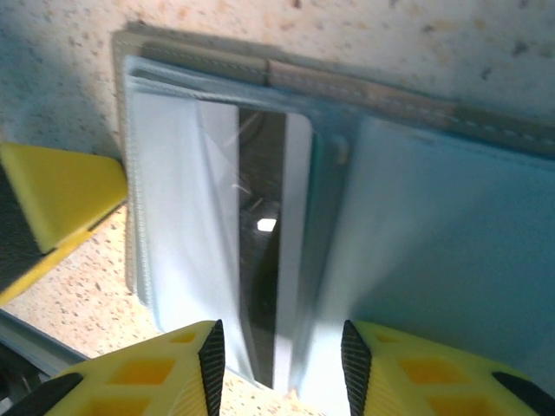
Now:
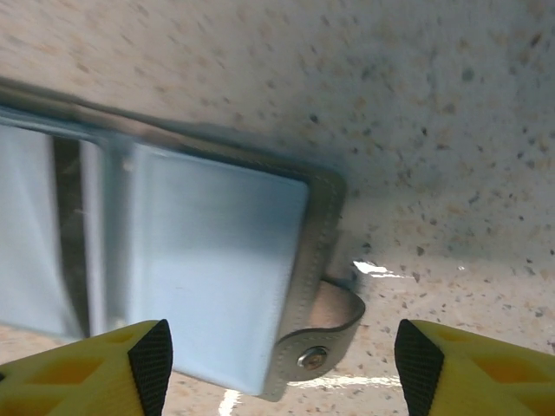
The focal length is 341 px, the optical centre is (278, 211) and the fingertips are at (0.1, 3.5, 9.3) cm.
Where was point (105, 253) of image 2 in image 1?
[304, 284]
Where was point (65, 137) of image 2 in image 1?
[257, 108]
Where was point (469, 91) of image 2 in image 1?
out of view
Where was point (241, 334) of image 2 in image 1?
out of view
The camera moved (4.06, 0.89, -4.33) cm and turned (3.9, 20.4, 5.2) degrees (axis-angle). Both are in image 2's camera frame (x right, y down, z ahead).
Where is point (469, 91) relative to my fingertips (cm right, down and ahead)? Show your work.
Same point in image 1: out of view, so can't triangulate
Depth by eye ~ 10.0 cm
Right of the camera = (x - centre x) * depth / focal length = (469 - 278) * 10.0 / 341 = 5.6 cm
Down from the camera = (y - centre y) * depth / focal length = (91 - 211) * 10.0 / 341 = -3.5 cm
Offset = (right, down, depth) - fingertips = (5.6, -3.5, 10.0) - (0.1, 3.5, 9.3) = (5.5, -7.0, 0.7) cm
Between the fingers? no
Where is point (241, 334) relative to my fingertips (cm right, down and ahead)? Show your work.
Same point in image 1: out of view, so can't triangulate
Depth by eye ~ 13.4 cm
Right of the camera = (x - centre x) * depth / focal length = (241 - 278) * 13.4 / 341 = -1.5 cm
Down from the camera = (y - centre y) * depth / focal length = (334 - 211) * 13.4 / 341 = 4.8 cm
Offset = (right, down, depth) - fingertips = (-1.5, 4.8, 13.4) - (0.1, 3.5, 9.3) = (-1.6, 1.3, 4.1) cm
Between the fingers? no
